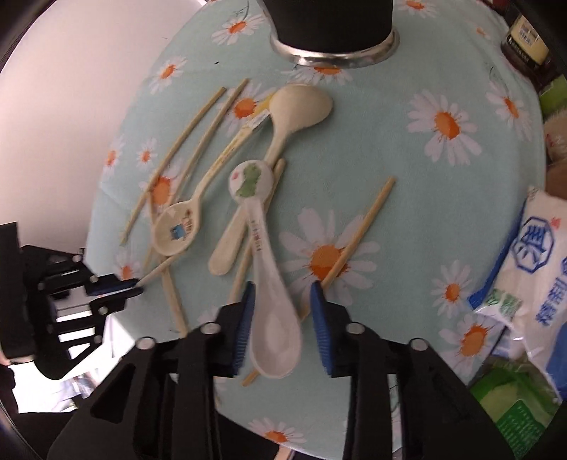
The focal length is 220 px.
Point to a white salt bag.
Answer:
[534,254]

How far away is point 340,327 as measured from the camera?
3.13 inches

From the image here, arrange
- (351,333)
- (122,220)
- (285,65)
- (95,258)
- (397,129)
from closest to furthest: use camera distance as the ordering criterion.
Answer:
(351,333) → (397,129) → (285,65) → (122,220) → (95,258)

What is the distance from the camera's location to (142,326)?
191 millimetres

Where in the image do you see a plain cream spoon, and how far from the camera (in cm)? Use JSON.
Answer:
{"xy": [283, 120], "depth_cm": 12.9}

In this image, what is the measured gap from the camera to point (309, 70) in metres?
0.135

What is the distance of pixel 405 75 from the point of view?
4.43 inches

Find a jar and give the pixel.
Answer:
(526,38)

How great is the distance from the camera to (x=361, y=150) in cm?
12.7

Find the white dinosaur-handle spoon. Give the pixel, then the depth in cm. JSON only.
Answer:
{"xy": [273, 318], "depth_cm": 12.9}

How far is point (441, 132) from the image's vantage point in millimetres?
108

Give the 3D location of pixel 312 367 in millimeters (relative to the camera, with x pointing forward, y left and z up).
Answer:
(137, -23, -97)

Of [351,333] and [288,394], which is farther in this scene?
[288,394]

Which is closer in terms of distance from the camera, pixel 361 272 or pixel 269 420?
pixel 361 272

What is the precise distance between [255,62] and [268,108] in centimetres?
6.8

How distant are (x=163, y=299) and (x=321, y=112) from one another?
0.203 m

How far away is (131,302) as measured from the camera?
195 mm

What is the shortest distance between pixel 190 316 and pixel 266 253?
9.5 centimetres

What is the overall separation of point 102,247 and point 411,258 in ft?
1.078

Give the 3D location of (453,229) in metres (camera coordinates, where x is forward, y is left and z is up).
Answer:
(0.109, -0.112, 0.004)

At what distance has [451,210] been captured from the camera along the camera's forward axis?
10.9 cm
